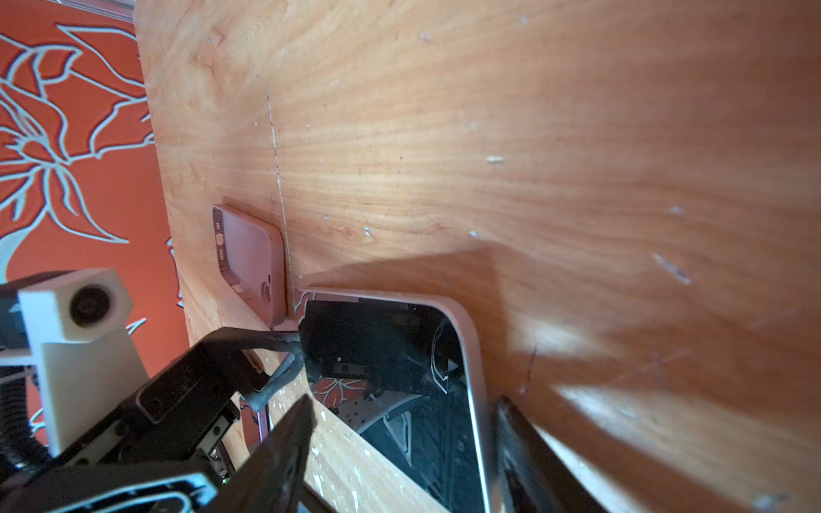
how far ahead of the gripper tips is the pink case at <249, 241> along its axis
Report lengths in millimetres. 173 mm in the pointing direction.
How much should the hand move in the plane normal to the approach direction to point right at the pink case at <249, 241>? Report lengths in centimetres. To line the gripper up with the pink case at <249, 241> in its own frame, it should move 13.3 cm left and 2.3 cm down.
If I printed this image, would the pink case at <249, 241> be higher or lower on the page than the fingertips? The pink case at <249, 241> is higher in the image.
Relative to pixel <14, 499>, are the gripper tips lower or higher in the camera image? The gripper tips are higher in the camera image.
